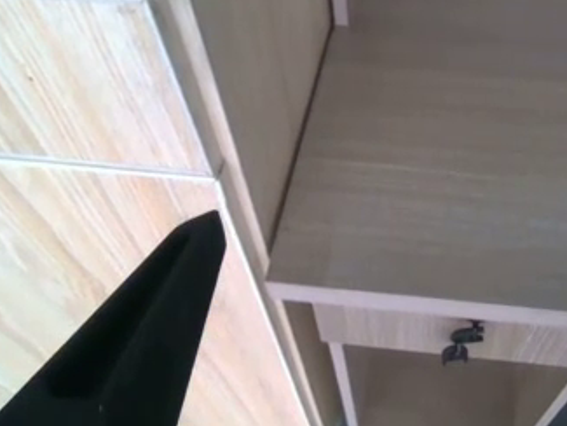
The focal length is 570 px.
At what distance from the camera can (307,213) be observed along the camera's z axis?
19.03 inches

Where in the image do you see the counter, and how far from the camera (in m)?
[494, 154], 0.497 m

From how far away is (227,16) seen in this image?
0.347 meters

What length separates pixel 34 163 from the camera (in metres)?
0.407

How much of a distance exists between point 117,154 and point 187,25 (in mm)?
107

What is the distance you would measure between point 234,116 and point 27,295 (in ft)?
1.116

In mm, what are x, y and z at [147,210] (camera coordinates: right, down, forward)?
(-92, -1, 423)

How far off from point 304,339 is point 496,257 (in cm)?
26.1

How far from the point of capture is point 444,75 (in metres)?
0.565

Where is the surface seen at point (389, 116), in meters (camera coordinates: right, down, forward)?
(0.100, -0.090, 0.539)

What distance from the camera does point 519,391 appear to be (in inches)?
33.46

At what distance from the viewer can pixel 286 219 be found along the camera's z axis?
48.4 cm

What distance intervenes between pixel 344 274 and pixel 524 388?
542 millimetres

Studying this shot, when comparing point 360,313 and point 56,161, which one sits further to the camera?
point 360,313

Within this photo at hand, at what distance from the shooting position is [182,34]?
0.308 meters

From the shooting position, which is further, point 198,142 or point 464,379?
point 464,379

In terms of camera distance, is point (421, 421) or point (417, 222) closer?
point (417, 222)

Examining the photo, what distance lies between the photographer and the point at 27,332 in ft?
2.260
